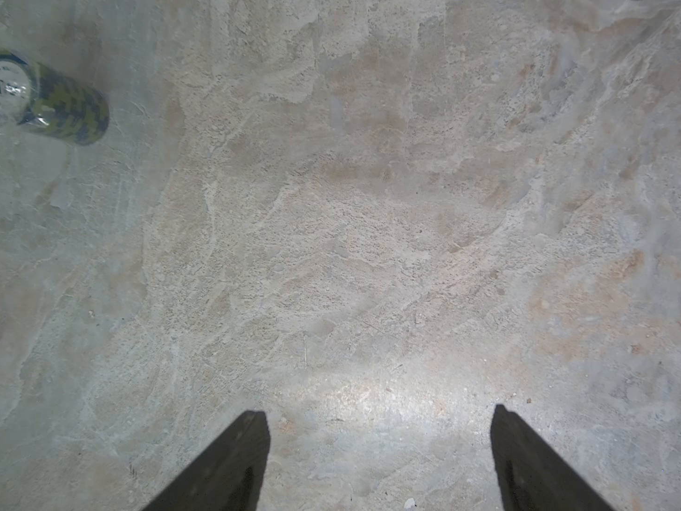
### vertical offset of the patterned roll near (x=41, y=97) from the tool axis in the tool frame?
up 7.8 centimetres

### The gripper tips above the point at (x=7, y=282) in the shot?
no

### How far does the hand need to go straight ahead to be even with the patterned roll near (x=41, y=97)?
12.6 centimetres

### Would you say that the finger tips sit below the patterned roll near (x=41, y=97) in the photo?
yes

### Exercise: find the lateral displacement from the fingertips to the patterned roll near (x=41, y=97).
left 18.8 centimetres

